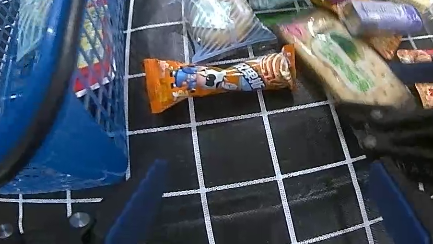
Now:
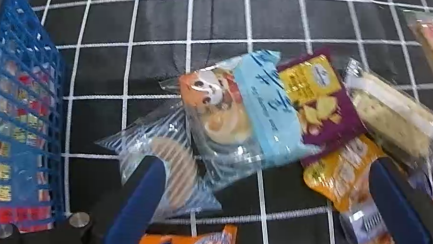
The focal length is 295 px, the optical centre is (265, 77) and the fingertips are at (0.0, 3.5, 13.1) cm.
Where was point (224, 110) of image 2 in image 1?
out of view
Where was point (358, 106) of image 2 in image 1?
out of view
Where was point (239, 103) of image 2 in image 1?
out of view
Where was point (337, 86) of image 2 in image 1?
out of view
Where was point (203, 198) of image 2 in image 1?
[257, 30]
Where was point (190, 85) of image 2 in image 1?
out of view
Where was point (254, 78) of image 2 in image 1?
out of view
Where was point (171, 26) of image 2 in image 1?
out of view
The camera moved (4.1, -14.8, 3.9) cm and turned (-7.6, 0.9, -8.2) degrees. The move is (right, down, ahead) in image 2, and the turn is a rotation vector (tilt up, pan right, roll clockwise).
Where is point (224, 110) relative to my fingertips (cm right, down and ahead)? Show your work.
Match in image 1: out of view, so can't triangulate
Estimated depth: about 17.8 cm
Right of the camera = (x - centre x) * depth / focal length = (224 - 265) * 17.8 / 295 = -2.5 cm
Down from the camera = (y - centre y) * depth / focal length = (110 - 77) * 17.8 / 295 = 2.0 cm
Offset = (right, down, depth) - fingertips = (-2.5, 2.0, 17.8) - (0.0, 3.5, 13.1) = (-2.5, -1.5, 4.7) cm
Would the fingertips close on that exact spot? no
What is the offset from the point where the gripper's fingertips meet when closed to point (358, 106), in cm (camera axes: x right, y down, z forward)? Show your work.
Match in image 1: out of view, so can't triangulate
Estimated depth: about 22.1 cm
Right of the camera: about 7.3 cm
Down from the camera: about 2.3 cm
Offset = (right, down, depth) - fingertips = (7.3, 2.3, 22.1) - (0.0, 3.5, 13.1) = (7.3, -1.2, 9.0) cm
Would the fingertips close on that exact spot? no
